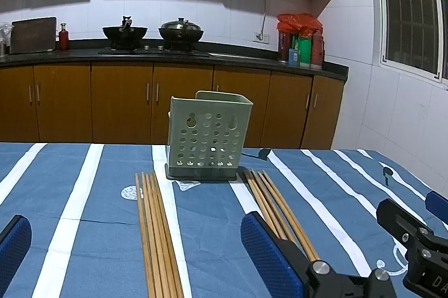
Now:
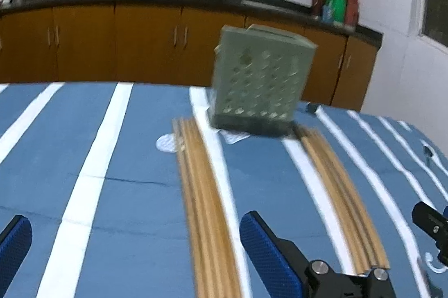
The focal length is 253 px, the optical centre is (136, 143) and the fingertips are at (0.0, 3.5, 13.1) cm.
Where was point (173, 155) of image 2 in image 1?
[135, 202]
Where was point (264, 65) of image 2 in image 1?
[207, 124]
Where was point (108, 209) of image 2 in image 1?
[83, 241]
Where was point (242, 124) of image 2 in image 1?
[194, 174]
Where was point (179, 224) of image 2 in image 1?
[136, 251]
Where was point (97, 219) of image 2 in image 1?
[75, 248]
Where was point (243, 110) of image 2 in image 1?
[194, 162]
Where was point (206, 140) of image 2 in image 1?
[161, 189]
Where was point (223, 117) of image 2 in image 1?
[178, 169]
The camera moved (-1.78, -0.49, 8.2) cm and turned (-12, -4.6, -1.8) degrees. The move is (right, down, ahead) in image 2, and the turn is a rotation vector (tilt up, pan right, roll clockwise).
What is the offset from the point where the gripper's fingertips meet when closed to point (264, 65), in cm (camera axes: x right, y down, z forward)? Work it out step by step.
Match in image 1: (207, 124)
Lens distortion: too large to triangulate
Estimated depth ≈ 28.0 cm
Right of the camera ≈ 16.2 cm
Down from the camera ≈ -9.8 cm
Offset = (right, down, depth) - fingertips = (16.2, -9.8, 28.0) - (0.0, 3.5, 13.1) = (16.2, -13.3, 14.9) cm
Between the fingers? no
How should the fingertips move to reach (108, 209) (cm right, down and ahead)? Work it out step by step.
Match in image 1: (83, 241)
Lens distortion: too large to triangulate
Estimated depth ≈ 22.6 cm
Right of the camera ≈ -2.6 cm
Down from the camera ≈ 6.1 cm
Offset = (right, down, depth) - fingertips = (-2.6, 6.1, 22.6) - (0.0, 3.5, 13.1) = (-2.6, 2.6, 9.5) cm
Between the fingers? no
